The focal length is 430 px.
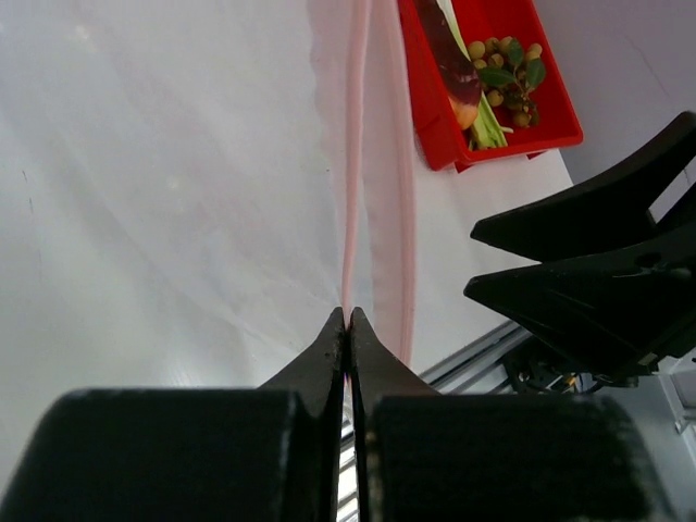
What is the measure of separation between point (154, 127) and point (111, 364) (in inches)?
9.03

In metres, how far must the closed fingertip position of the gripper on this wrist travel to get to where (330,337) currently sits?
0.04

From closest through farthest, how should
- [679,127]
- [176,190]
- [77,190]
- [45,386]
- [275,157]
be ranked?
[679,127] < [45,386] < [77,190] < [176,190] < [275,157]

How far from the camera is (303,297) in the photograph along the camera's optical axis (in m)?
0.46

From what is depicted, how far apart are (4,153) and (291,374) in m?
0.40

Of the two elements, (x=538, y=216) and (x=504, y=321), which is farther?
(x=504, y=321)

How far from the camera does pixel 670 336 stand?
0.630 feet

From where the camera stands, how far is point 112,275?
37.5cm

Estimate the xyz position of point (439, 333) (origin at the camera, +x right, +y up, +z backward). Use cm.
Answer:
(11.2, -8.8, -54.2)

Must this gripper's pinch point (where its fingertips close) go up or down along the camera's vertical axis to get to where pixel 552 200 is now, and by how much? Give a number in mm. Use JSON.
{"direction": "up", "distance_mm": 56}

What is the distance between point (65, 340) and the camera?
348 millimetres

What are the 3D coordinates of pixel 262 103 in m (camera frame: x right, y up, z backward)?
(-0.102, 0.184, -0.486)

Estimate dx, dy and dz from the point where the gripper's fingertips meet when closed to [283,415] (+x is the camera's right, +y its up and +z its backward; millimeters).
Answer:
(-4, 5, 115)

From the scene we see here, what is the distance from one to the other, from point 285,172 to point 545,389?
46.0 cm

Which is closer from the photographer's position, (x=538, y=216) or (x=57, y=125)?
(x=538, y=216)

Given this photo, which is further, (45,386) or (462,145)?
(462,145)

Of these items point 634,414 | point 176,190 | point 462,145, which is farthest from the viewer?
point 634,414

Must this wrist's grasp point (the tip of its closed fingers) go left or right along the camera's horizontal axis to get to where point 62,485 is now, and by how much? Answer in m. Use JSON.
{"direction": "left", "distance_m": 0.019}

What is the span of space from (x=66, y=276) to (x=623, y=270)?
401 mm

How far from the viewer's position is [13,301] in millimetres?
336

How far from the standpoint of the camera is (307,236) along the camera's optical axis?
47.8 cm

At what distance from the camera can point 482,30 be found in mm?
730

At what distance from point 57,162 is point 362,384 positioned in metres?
0.41

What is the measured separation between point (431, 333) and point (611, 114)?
1.795 ft

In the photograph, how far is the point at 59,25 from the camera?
15.56 inches

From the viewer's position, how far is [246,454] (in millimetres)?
32

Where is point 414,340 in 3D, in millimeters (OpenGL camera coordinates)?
(77, -94, -521)
